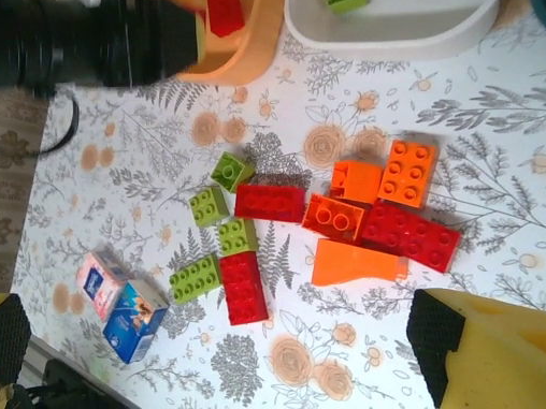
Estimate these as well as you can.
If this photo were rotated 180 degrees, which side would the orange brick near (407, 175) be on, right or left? left
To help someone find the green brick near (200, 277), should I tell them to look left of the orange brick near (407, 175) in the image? yes
